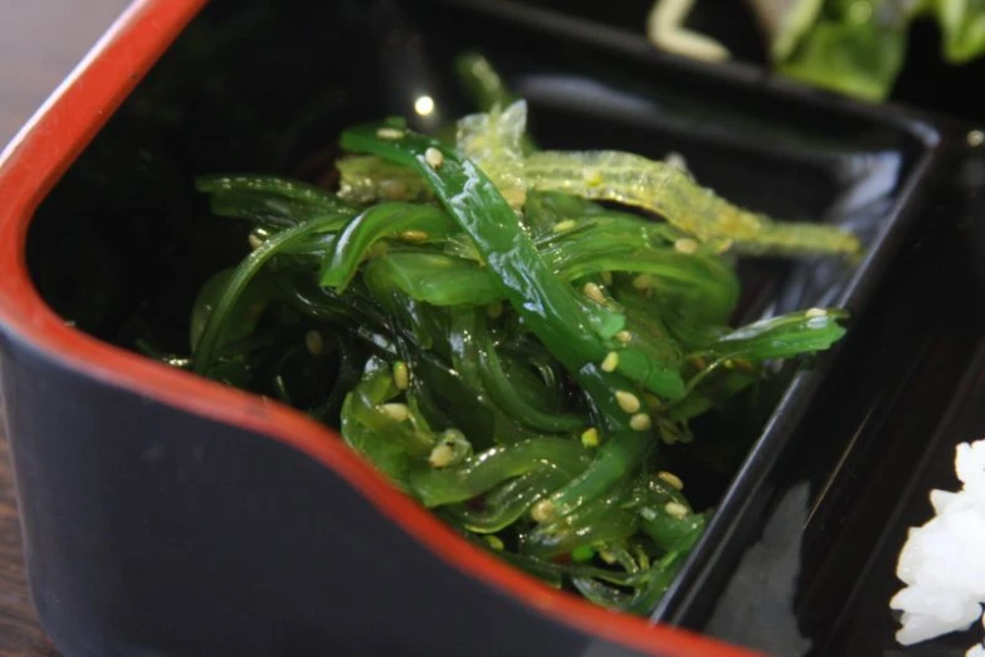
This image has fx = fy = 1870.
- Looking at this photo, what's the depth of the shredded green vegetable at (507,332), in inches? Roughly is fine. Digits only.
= 9
